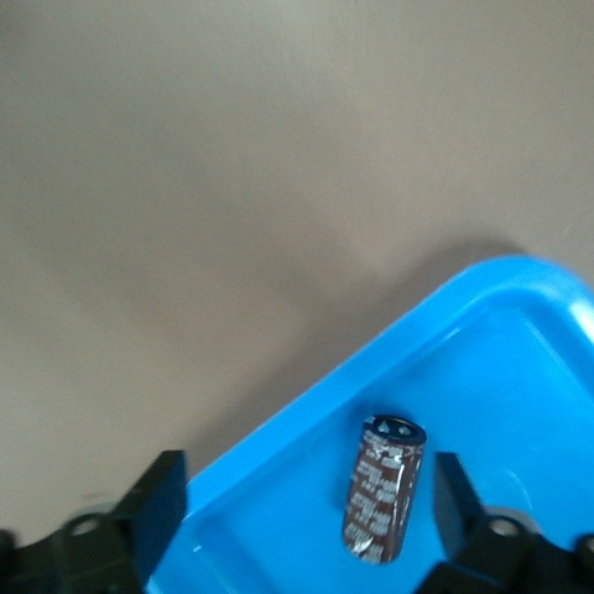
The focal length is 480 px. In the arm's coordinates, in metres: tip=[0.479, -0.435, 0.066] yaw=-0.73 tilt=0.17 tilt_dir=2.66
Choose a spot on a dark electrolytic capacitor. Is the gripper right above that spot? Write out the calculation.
Dark electrolytic capacitor: at (391, 442)
Spot straight below the gripper: (339, 416)
Gap right in the picture ≈ 0.025 m
Gap up in the picture ≈ -0.002 m
Picture right, in the arm's axes = (cos(yaw), sin(yaw)) = (cos(-0.73), sin(-0.73)) = (0.745, -0.667)
Picture up, in the arm's axes = (-sin(yaw), cos(yaw)) = (0.667, 0.745)
Move = gap right * picture right + gap up * picture up = 0.025 * (0.745, -0.667) + (-0.002) * (0.667, 0.745) = (0.017, -0.018) m
Goal = tip + move = (0.479, -0.435) + (0.017, -0.018) = (0.496, -0.453) m
Length of the move = sqrt(0.017^2 + (-0.018)^2) = 0.025 m
Lined up (within 0.02 m)? 0.025 >= 0.02, so no
